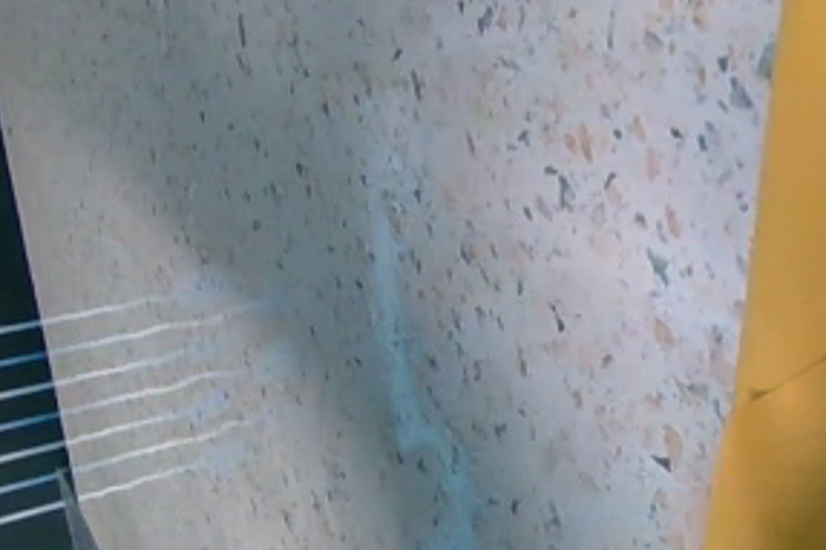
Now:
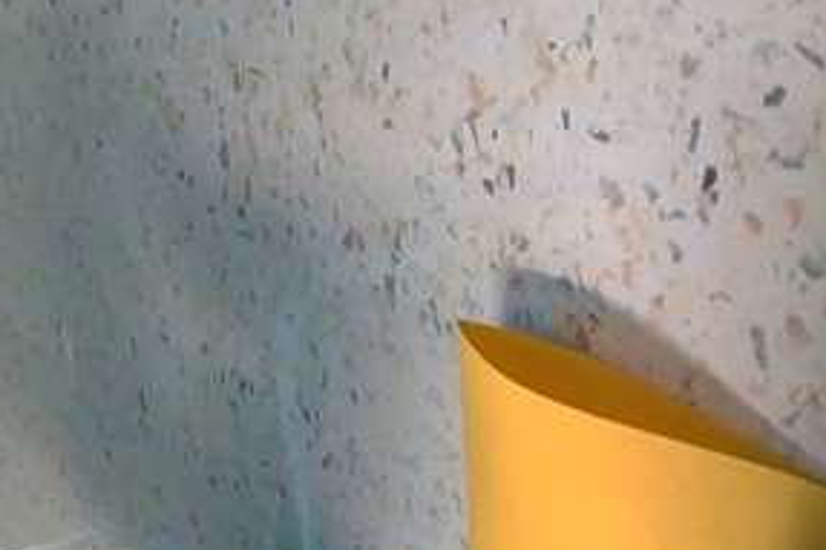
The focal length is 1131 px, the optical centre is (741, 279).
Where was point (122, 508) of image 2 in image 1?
[217, 180]
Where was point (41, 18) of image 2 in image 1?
out of view
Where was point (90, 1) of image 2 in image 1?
out of view
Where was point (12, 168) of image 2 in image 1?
out of view
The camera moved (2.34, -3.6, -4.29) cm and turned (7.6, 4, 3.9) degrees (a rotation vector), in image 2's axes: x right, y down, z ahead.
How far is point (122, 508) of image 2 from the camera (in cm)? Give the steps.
In image 1: (217, 180)
Lens distortion: small
With the camera's turn undone = (217, 180) rotated by (-7.6, -4, -3.9) degrees = (118, 369)
Disparity in y = 369 - 508 = -139 px
Pixels from centre = 369 - 279 = 90 px
Depth = (focal length * move down - pixels from centre * move ahead) / disparity = (1131 * (-3.6) - 90 * (-4.29)) / (-139) = (-4071.6 - (-386.1)) / (-139) = -3685.5 / (-139) = 26.5 cm
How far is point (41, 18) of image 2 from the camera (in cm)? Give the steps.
In image 1: out of view, so can't triangulate
Depth ≈ 24.1 cm
